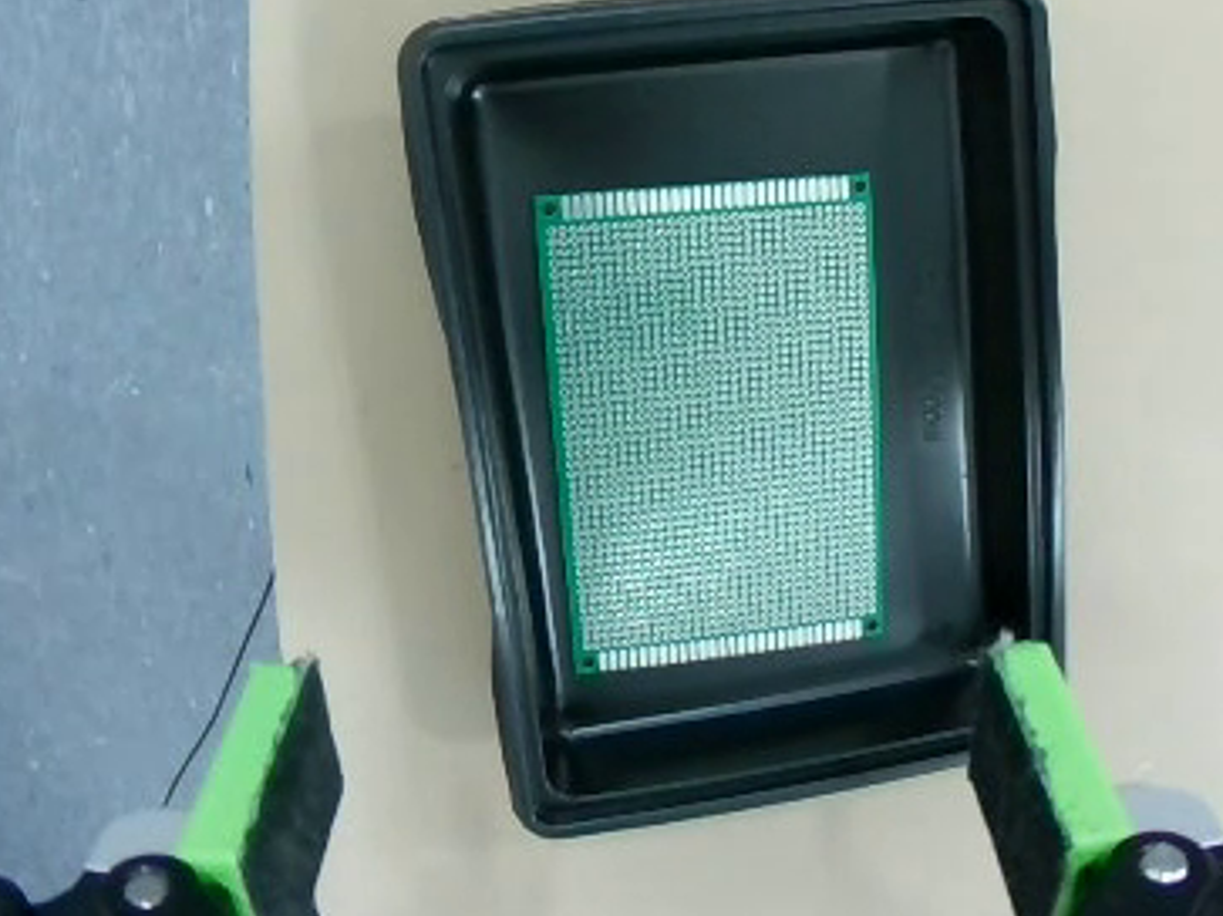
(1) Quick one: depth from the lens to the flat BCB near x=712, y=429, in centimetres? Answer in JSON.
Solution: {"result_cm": 28.8}
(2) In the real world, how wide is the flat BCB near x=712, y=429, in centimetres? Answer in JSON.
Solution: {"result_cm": 7.8}
